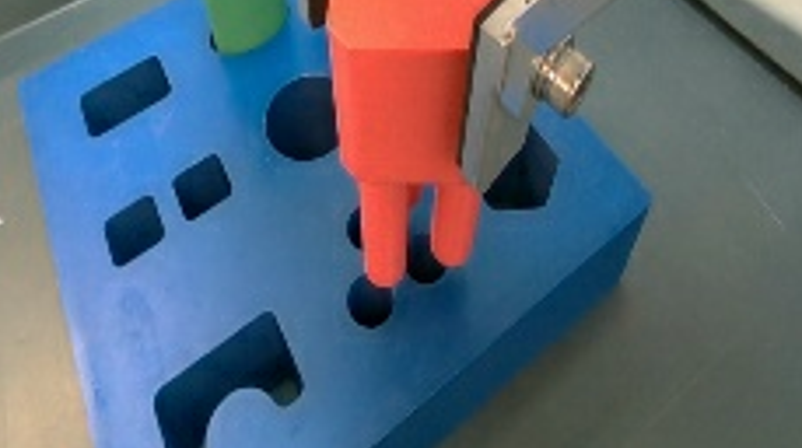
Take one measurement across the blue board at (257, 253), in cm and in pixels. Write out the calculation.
Real size ≈ 24.1 cm
Edge pixels: (77, 50), (428, 445)
Size in the image = √((428 - 77)² + (445 - 50)²) = 528 px
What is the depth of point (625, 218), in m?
0.23
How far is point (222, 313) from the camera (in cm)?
21.9
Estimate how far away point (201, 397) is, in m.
0.22
